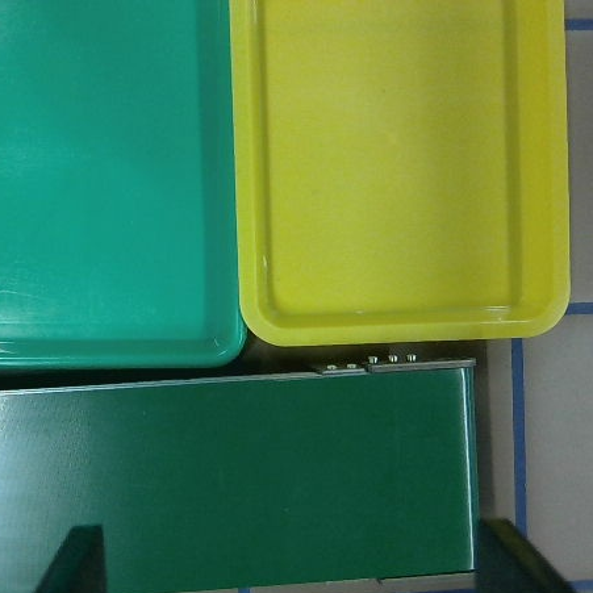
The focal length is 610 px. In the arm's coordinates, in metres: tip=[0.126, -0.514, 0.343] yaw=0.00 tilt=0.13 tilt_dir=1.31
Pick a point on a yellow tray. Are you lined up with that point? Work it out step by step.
Yellow tray: pixel (403, 141)
Spot straight below the gripper: (246, 410)
Error right in the picture ≈ 0.137 m
Error up in the picture ≈ 0.215 m
Picture right, in the arm's axes = (cos(yaw), sin(yaw)) = (cos(0.00), sin(0.00)) = (1.000, 0.000)
Picture up, in the arm's axes = (-sin(yaw), cos(yaw)) = (0.000, 1.000)
Move = error right × picture right + error up × picture up = 0.137 × (1.000, 0.000) + 0.215 × (0.000, 1.000) = (0.137, 0.215) m
Target = tip + move = (0.126, -0.514) + (0.137, 0.215) = (0.263, -0.299) m
Distance to move = √(0.137² + 0.215²) = 0.255 m
Lined up (within 0.02 m)? 0.255 ≥ 0.02, so no
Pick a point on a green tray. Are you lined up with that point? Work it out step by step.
Green tray: pixel (75, 211)
Spot straight below the gripper: (246, 410)
Error right in the picture ≈ -0.135 m
Error up in the picture ≈ 0.158 m
Picture right, in the arm's axes = (cos(yaw), sin(yaw)) = (cos(0.00), sin(0.00)) = (1.000, 0.000)
Picture up, in the arm's axes = (-sin(yaw), cos(yaw)) = (0.000, 1.000)
Move = error right × picture right + error up × picture up = -0.135 × (1.000, 0.000) + 0.158 × (0.000, 1.000) = (-0.135, 0.158) m
Target = tip + move = (0.126, -0.514) + (-0.135, 0.158) = (-0.009, -0.356) m
Distance to move = √((-0.135)² + 0.158²) = 0.208 m
Lined up (within 0.02 m)? 0.208 ≥ 0.02, so no
